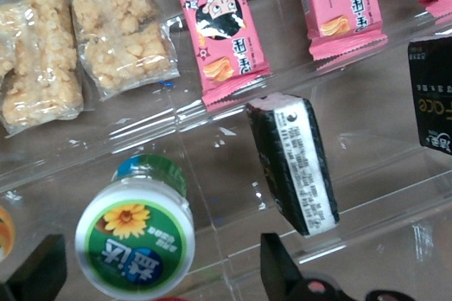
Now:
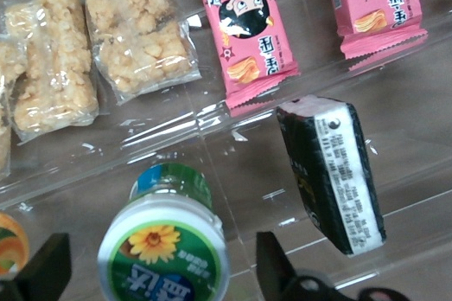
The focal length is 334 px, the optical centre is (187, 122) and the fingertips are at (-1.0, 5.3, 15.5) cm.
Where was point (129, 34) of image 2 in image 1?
[112, 34]
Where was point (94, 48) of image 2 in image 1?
[80, 47]
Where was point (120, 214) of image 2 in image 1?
[97, 195]
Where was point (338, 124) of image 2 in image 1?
[295, 117]
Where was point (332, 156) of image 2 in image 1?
[290, 145]
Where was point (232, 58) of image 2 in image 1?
[208, 58]
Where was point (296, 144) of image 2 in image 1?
[261, 135]
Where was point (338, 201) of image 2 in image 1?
[296, 186]
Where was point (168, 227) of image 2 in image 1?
[139, 206]
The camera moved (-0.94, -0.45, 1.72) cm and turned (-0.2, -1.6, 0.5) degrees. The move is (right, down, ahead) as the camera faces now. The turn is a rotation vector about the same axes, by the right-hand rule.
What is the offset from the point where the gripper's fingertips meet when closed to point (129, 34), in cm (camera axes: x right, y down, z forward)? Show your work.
Same point in image 1: (112, 34)
Lens distortion: small
Without the rotation = (112, 34) rotated by (0.2, 1.6, -0.5) degrees = (121, 34)
Parallax in x = 121 − 129 = -8 px, too small to triangulate
Depth ≈ 24.9 cm
Right of the camera = (x − centre x) × depth / focal length = (129 − 187) × 24.9 / 334 = -4.3 cm
Down from the camera = (y − centre y) × depth / focal length = (34 − 122) × 24.9 / 334 = -6.6 cm
From the fingertips = (right, down, depth) − fingertips = (-4.3, -6.6, 24.9) − (-1.0, 5.3, 15.5) = (-3.3, -11.9, 9.4) cm
Would closing now pinch that exact spot? no
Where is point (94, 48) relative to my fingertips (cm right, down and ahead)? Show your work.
Same point in image 1: (80, 47)
Lens distortion: small
Without the rotation = (80, 47) rotated by (0.2, 1.6, -0.5) degrees = (89, 47)
Parallax in x = 89 − 94 = -5 px, too small to triangulate
Depth ≈ 25.6 cm
Right of the camera = (x − centre x) × depth / focal length = (94 − 187) × 25.6 / 334 = -7.1 cm
Down from the camera = (y − centre y) × depth / focal length = (48 − 122) × 25.6 / 334 = -5.7 cm
From the fingertips = (right, down, depth) − fingertips = (-7.1, -5.7, 25.6) − (-1.0, 5.3, 15.5) = (-6.1, -11.0, 10.1) cm
Would closing now pinch that exact spot? no
